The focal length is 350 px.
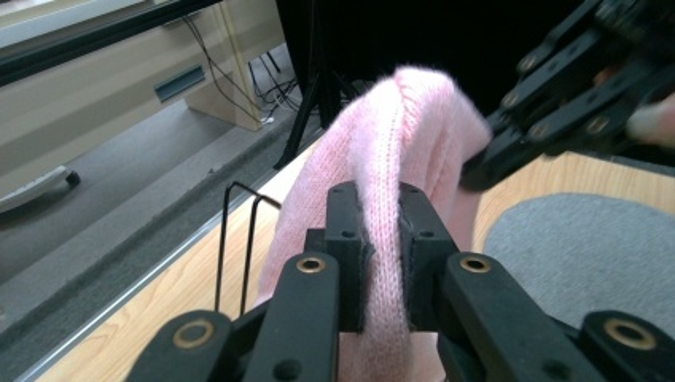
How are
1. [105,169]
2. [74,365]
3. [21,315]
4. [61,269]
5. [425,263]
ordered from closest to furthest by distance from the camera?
[425,263] < [74,365] < [21,315] < [61,269] < [105,169]

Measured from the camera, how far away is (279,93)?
1893 mm

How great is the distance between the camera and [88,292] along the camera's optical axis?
3.601ft

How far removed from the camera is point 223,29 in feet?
4.50

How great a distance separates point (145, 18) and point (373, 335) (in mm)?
1005

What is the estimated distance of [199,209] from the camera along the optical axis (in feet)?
4.32

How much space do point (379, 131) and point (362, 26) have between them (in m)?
1.43

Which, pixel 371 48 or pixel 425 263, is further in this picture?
pixel 371 48

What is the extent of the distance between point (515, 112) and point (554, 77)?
23 mm

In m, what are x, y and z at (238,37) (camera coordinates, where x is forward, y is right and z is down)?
(1.441, -0.420, -0.643)

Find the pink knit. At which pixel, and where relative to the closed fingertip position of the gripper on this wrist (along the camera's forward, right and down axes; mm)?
(406,120), offset (-4, 12, -30)

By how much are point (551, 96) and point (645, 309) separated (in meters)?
0.26

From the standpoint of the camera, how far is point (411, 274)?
0.263ft

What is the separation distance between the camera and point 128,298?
1.06 meters

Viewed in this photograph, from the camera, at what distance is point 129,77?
115.0 centimetres

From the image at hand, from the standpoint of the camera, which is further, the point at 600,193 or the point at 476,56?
the point at 476,56

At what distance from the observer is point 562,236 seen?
0.37 m

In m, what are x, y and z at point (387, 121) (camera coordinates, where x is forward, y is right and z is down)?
(0.107, 0.015, -0.021)
